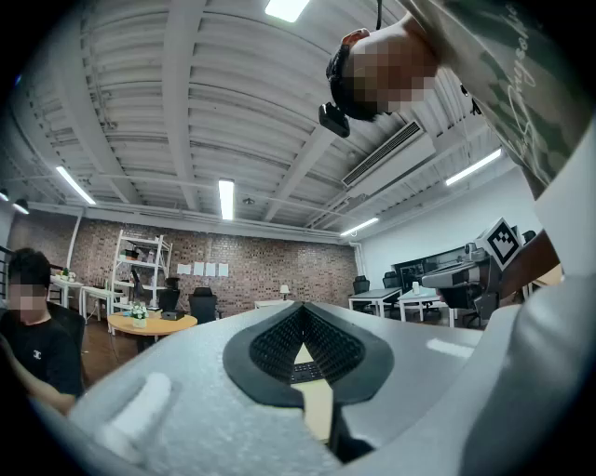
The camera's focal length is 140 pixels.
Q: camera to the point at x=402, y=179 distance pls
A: 209.0 centimeters.
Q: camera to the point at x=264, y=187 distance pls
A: 263.8 centimeters.
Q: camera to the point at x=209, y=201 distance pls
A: 281.8 centimeters.
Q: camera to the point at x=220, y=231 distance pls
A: 311.9 centimeters.
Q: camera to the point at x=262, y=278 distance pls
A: 331.1 centimeters.
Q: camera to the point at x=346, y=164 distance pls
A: 216.7 centimeters.
